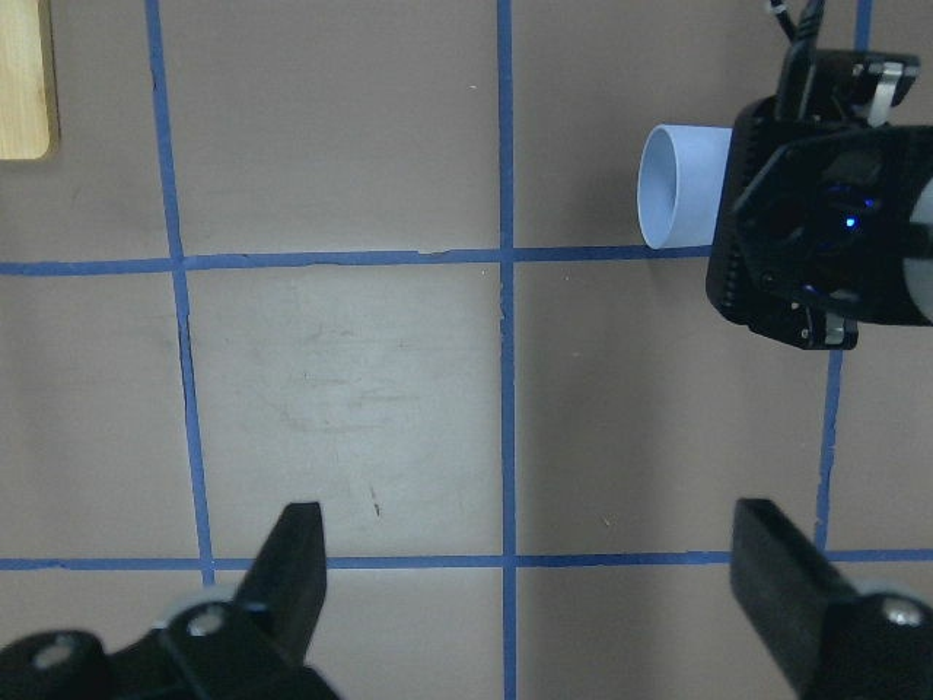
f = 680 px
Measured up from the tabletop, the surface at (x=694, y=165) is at 0.071 m.
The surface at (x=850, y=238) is 0.270 m above the tabletop.
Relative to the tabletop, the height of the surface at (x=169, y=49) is 0.000 m.
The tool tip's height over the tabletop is 0.342 m.
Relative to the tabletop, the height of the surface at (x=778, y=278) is 0.256 m.
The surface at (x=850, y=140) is 0.270 m above the tabletop.
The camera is 0.491 m above the tabletop.
